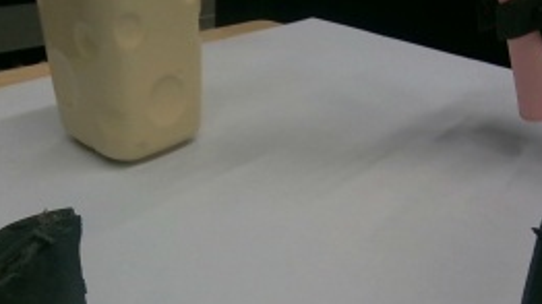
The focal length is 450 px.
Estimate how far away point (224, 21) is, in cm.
158.4
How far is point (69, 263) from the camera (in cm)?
8.4
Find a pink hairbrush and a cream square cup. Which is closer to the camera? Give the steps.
Pink hairbrush: pixel (536, 102), depth ≈ 31.3 cm
Cream square cup: pixel (118, 9), depth ≈ 24.5 cm
Compare the depths: 24.5 < 31.3
Answer: cream square cup
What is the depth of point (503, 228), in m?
0.28
